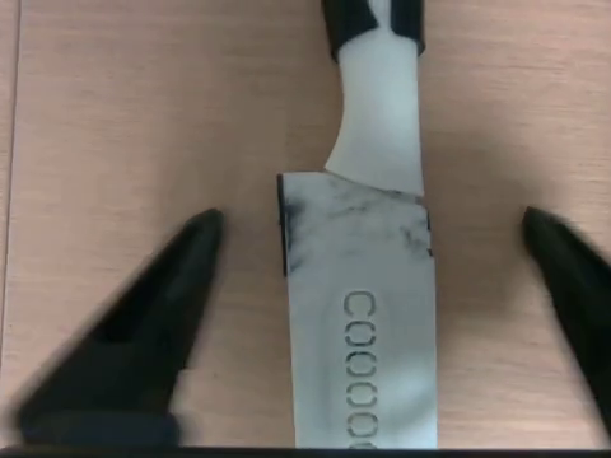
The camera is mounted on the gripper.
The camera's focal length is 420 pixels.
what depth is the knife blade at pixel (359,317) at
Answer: Roughly 12.4 cm
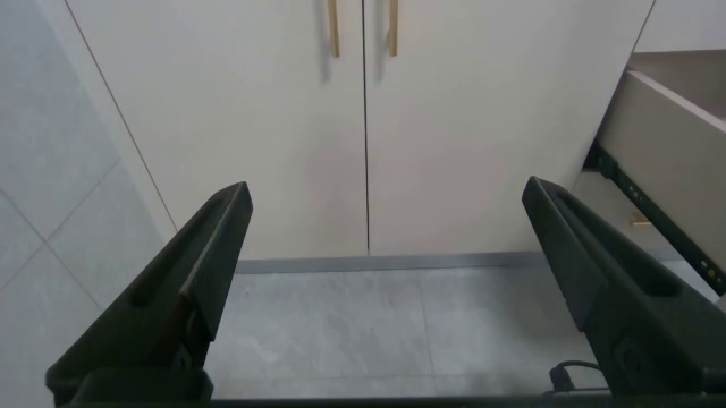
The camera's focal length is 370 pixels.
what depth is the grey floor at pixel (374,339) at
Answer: Roughly 82.0 cm
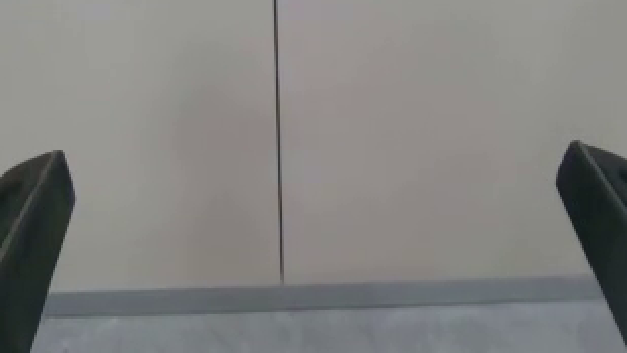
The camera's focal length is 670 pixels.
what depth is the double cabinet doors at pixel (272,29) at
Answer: Roughly 61.1 cm
